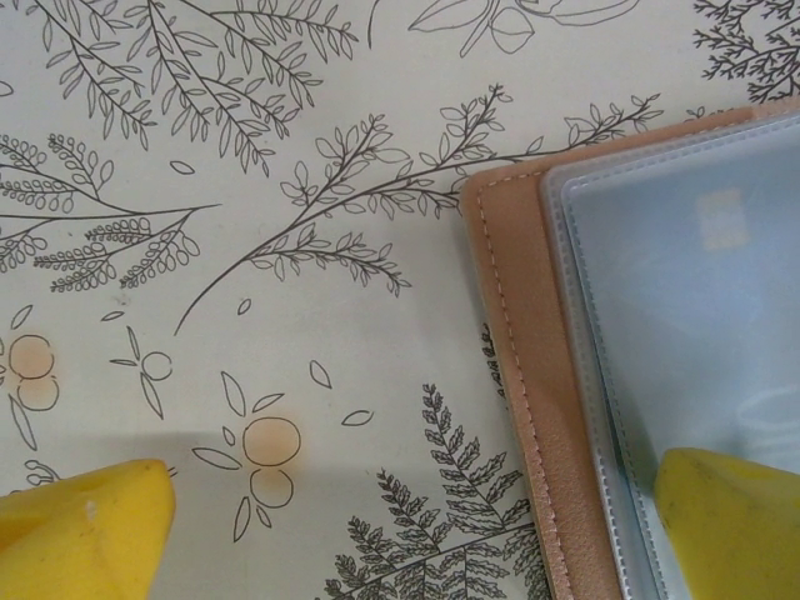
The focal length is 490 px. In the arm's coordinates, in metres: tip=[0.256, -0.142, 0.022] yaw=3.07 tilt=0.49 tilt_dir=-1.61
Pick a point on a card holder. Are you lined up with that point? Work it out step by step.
Card holder: pixel (588, 531)
Where the gripper would land: (414, 463)
Error right in the image: about 0.035 m
Error up in the image: about -0.015 m
Image right, in the arm's axes = (cos(yaw), sin(yaw)) = (cos(3.07), sin(3.07)) = (-0.997, 0.072)
Image up, in the arm's axes = (-sin(yaw), cos(yaw)) = (-0.072, -0.997)
Move = error right * image right + error up * image up = 0.035 * (-0.997, 0.072) + (-0.015) * (-0.072, -0.997) = (-0.034, 0.017) m
New position = tip + move = (0.256, -0.142) + (-0.034, 0.017) = (0.222, -0.125) m
Length of the move = sqrt((-0.034)^2 + 0.017^2) = 0.038 m
Lined up (within 0.02 m)? 0.038 >= 0.02, so no
